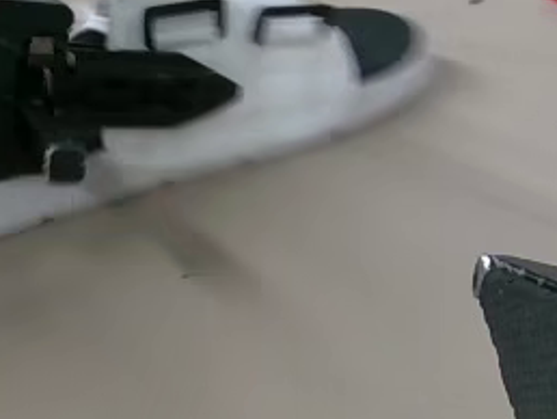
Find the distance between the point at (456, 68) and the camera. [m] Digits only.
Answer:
0.391
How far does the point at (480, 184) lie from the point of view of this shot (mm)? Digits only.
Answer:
310
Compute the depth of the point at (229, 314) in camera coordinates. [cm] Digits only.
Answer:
26.0
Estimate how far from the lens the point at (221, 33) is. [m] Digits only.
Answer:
0.333
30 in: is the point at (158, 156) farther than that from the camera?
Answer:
No
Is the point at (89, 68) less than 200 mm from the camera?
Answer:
No
